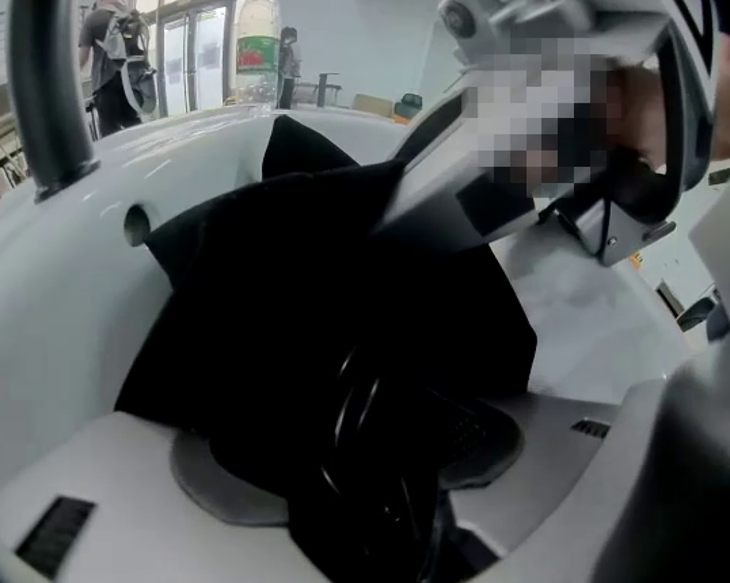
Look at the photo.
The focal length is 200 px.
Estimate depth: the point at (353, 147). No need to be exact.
Roughly 0.24 metres.
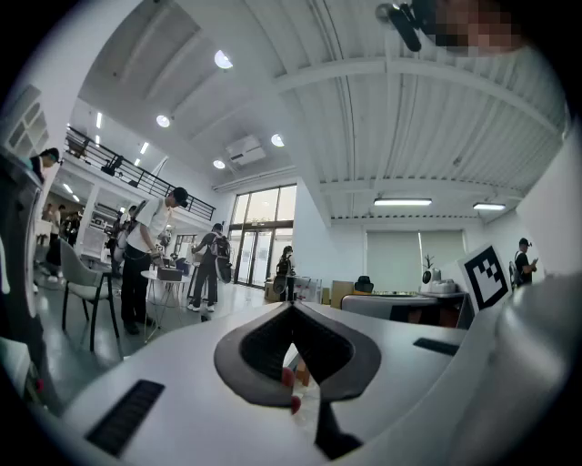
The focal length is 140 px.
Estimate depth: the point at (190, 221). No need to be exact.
Roughly 5.11 metres.
